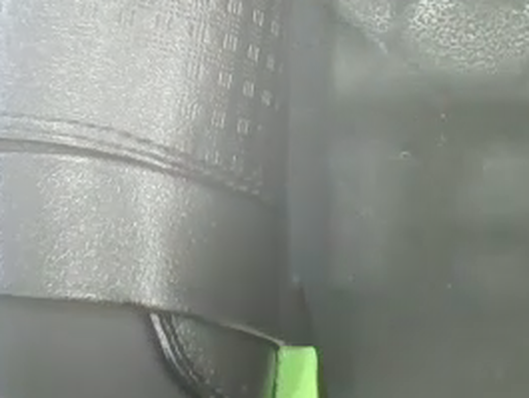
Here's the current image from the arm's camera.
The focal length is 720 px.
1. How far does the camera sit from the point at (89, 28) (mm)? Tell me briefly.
Somewhere near 97 mm.
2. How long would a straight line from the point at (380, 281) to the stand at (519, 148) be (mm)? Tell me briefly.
Best guess: 57 mm.
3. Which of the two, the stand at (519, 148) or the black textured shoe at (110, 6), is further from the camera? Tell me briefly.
It would be the stand.
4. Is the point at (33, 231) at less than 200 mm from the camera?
Yes.
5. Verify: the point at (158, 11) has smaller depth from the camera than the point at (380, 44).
Yes.
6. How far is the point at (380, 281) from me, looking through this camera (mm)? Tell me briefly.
213 mm, roughly.
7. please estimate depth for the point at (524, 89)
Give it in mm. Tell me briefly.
191 mm.
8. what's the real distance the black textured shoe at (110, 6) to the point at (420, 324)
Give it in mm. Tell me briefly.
Close to 149 mm.
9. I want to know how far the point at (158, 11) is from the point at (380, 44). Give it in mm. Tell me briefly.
Just about 111 mm.
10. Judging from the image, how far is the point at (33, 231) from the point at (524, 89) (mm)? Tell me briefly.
Around 146 mm.
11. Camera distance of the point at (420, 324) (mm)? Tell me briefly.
Depth: 213 mm.
